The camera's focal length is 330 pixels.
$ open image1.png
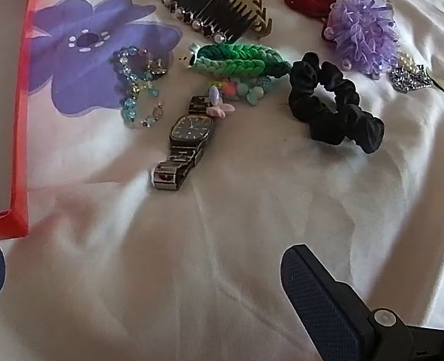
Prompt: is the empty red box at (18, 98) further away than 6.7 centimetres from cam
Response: Yes

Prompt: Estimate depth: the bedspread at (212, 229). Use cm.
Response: ~17.7 centimetres

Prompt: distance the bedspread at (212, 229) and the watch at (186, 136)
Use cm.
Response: ~7.7 centimetres

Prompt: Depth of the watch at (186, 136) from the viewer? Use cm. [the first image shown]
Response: ~22.6 centimetres

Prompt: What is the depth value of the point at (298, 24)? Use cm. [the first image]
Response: ~30.8 centimetres

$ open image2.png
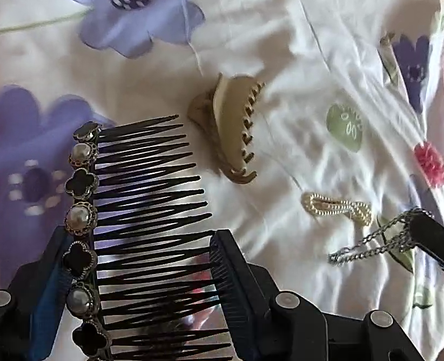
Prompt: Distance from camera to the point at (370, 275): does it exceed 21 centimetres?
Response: Yes

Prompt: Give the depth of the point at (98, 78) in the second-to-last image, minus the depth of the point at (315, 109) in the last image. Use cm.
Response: -14.4 centimetres

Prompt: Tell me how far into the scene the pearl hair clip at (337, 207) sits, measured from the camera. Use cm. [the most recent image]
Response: ~33.1 centimetres

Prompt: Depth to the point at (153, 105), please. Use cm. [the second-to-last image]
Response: ~24.2 centimetres

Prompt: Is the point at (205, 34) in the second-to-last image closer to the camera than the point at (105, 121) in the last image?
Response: No

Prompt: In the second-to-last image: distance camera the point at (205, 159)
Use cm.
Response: ~22.2 centimetres

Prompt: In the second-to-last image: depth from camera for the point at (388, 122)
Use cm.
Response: ~25.1 centimetres

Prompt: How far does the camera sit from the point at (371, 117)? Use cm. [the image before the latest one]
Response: ~20.7 centimetres

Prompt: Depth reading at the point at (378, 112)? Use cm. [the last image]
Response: ~51.5 centimetres

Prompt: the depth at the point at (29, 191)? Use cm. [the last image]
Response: ~17.6 centimetres

